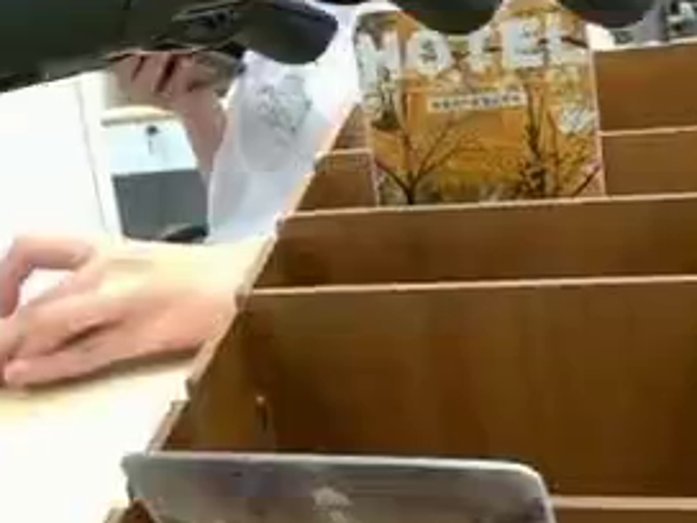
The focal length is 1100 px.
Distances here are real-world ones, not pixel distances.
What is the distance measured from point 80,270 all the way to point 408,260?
308 millimetres

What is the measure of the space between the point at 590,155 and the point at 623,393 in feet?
0.189

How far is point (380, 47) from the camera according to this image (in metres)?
0.246

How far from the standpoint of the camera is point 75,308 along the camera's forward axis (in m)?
0.490

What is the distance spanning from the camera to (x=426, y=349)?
212 mm

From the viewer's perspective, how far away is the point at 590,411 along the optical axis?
20.5 centimetres

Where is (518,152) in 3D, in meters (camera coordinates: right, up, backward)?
(0.038, 0.024, -0.239)

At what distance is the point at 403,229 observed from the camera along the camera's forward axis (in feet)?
0.750

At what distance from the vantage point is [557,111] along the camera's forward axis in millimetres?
233

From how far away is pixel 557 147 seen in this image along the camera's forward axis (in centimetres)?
23.5

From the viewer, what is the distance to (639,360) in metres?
0.197

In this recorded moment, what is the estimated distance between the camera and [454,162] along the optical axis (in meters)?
0.246

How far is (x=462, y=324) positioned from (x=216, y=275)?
33.4 centimetres

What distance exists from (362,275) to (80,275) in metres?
0.295

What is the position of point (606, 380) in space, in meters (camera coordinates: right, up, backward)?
(0.048, -0.022, -0.201)

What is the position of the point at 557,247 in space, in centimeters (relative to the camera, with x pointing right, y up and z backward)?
(4.2, 0.3, -21.8)
